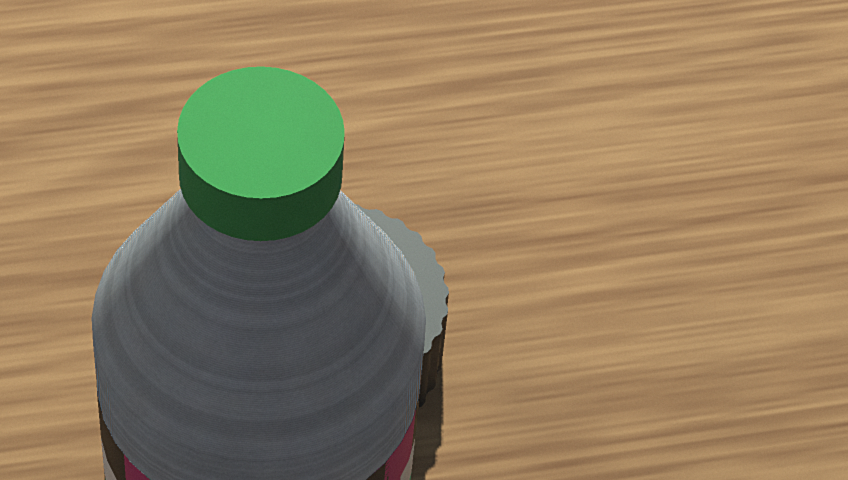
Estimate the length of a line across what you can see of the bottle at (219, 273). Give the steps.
Physical span: about 6.2 cm
Opposite edges: (103, 273), (413, 273)
Span in the image = 413 - 103 = 310 px
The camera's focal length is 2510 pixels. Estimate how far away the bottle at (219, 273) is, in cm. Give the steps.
Distance = focal length * physical span / span in the image = 2510 * 6.2 / 310 = 50.2 cm
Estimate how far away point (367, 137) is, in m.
0.70
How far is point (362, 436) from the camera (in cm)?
48.7
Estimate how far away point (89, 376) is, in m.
0.65
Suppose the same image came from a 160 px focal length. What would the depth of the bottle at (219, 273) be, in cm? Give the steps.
Distance = focal length * physical span / span in the image = 160 * 6.2 / 310 = 3.2 cm
